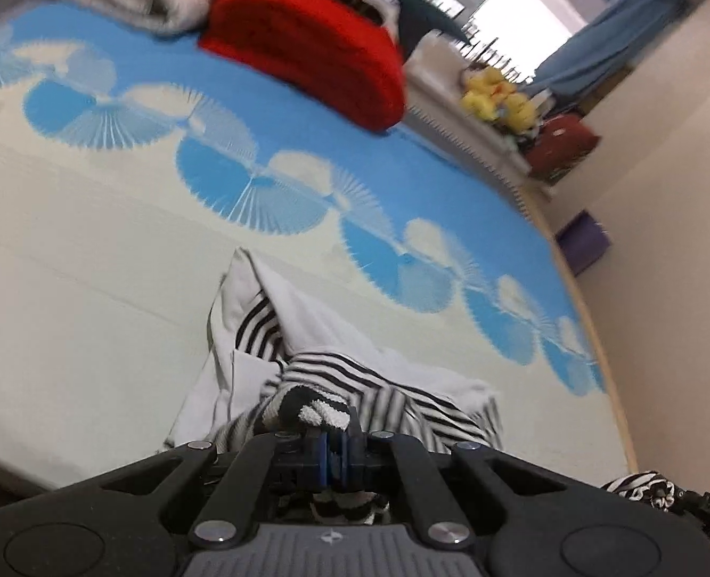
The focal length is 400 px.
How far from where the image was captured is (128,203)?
1.425 ft

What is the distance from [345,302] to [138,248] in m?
0.293

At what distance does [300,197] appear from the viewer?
65.8 centimetres

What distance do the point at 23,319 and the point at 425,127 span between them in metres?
1.386

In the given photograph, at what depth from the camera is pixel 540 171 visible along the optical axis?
160.8cm

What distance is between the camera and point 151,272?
0.402 metres

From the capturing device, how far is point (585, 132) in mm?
1441

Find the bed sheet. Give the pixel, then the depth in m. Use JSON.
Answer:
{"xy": [80, 284], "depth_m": 0.339}

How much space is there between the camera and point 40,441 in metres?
0.232

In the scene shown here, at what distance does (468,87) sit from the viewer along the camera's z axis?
150.5 cm

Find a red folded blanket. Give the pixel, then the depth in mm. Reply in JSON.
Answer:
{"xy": [309, 45], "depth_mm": 812}

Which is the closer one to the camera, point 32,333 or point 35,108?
point 32,333

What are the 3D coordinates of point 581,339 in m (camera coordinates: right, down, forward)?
(0.717, 0.148, 1.097)

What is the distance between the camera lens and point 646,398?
3.748ft

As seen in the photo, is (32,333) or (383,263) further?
(383,263)

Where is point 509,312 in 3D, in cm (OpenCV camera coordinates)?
(36.8, 5.2, 89.0)

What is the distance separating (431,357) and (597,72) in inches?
81.12

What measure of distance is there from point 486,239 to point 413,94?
70.4 centimetres

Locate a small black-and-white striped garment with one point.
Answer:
(347, 391)

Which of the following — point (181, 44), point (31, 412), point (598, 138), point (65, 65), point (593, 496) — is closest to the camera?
point (593, 496)
